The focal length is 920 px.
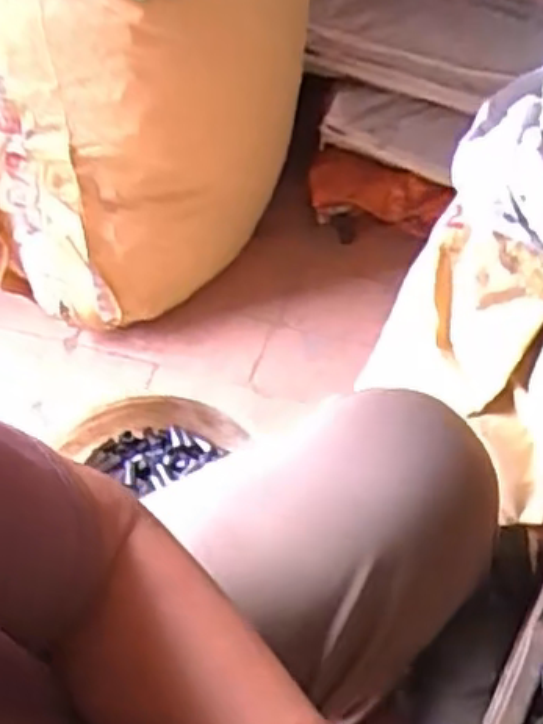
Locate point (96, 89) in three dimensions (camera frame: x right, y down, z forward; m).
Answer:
(-0.153, -0.234, 0.880)

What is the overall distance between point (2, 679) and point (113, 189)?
0.704m

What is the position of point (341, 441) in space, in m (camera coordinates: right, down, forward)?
(0.041, 0.047, 0.528)

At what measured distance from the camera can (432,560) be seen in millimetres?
509

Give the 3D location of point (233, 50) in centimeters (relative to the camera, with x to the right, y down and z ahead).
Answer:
(-3.1, -27.1, 88.4)

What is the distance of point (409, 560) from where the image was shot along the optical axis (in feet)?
1.680

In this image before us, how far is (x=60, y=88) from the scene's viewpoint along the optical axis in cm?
88.8

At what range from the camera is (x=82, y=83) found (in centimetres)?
87.7

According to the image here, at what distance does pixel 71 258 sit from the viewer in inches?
41.06

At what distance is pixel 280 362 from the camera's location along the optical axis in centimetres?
113.5

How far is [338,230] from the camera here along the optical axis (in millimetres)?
1266

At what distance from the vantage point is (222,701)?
36.1 centimetres

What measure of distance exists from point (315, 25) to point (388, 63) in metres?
0.091

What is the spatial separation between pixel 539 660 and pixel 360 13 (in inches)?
30.34

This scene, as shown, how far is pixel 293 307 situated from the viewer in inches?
46.58
